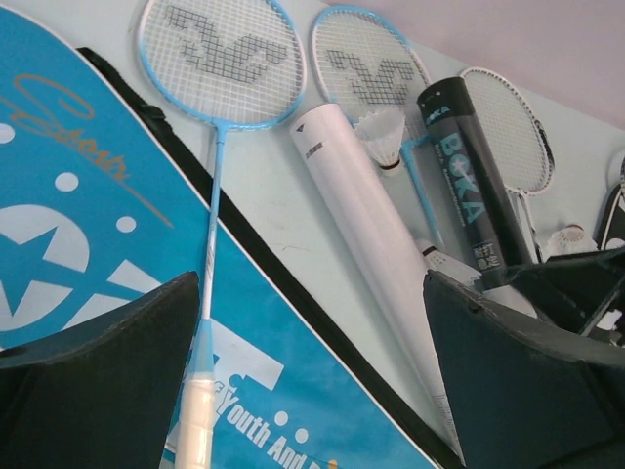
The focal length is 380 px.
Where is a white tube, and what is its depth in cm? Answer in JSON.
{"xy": [392, 264], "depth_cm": 38.7}
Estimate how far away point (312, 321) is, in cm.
37.7
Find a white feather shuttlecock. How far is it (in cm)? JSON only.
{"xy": [381, 127], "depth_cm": 44.9}
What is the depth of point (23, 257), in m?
0.301
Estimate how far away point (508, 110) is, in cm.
64.1
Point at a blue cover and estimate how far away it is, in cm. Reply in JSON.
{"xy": [103, 220], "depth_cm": 33.3}
